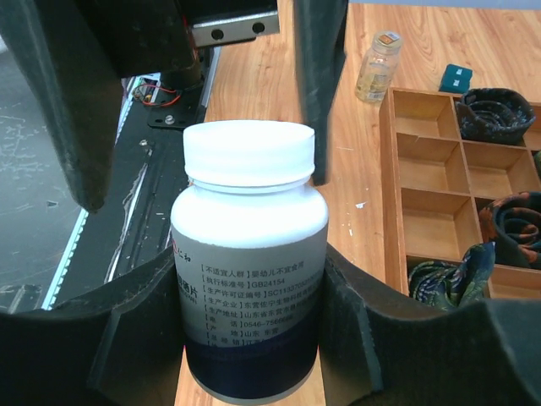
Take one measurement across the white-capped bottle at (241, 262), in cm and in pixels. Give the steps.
Real span ≈ 4.5 cm
Endpoints: (175, 262), (324, 262)
Span in pixels = 324 − 175 = 149 px
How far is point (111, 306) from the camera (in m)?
0.074
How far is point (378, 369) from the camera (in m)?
0.060
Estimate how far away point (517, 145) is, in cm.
42.2
